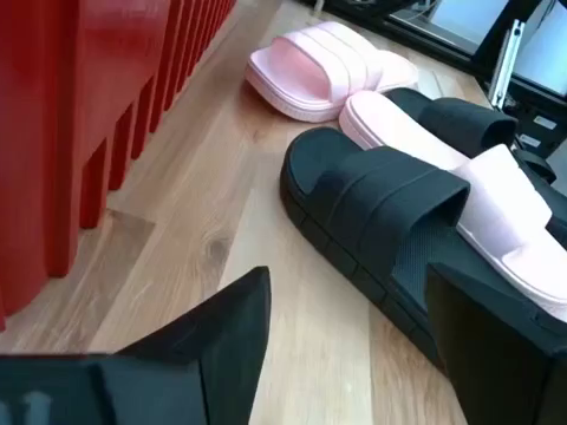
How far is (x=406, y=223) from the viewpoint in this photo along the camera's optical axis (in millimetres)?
203

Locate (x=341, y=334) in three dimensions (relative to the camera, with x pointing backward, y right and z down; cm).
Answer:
(-20.0, 3.1, 6.5)

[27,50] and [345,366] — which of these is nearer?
[27,50]

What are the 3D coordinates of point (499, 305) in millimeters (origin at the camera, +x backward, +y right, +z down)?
(-73, 43, 19)

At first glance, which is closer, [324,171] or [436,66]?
[324,171]

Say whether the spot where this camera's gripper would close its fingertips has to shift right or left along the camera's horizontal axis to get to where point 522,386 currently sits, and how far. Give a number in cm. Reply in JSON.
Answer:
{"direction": "right", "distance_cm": 2.1}

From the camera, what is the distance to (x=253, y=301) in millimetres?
85

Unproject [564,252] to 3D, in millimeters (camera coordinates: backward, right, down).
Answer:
(-287, 226, 32)

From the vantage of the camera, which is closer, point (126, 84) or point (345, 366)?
point (126, 84)

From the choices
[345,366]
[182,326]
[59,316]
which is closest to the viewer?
[182,326]

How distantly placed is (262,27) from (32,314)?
0.437 meters

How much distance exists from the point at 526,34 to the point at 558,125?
199 millimetres

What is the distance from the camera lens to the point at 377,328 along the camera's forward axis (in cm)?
21.0

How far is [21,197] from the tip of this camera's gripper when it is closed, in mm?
100

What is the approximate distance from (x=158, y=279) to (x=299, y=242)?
0.086 m

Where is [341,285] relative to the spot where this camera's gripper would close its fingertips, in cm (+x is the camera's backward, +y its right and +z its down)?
(-11.7, 1.5, 2.3)

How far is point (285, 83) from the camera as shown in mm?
326

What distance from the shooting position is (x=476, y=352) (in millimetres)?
75

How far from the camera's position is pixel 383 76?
0.424m

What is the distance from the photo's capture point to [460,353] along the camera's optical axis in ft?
0.270

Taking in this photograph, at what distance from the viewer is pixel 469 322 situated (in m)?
0.078

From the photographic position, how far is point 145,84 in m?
0.204

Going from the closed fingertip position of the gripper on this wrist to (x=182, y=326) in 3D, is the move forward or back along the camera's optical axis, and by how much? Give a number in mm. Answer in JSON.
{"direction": "back", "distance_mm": 37}

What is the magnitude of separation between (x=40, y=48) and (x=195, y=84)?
25.4 centimetres

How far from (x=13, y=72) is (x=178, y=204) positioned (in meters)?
0.142

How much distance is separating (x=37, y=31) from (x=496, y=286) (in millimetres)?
266

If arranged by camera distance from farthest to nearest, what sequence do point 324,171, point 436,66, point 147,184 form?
point 436,66 → point 324,171 → point 147,184
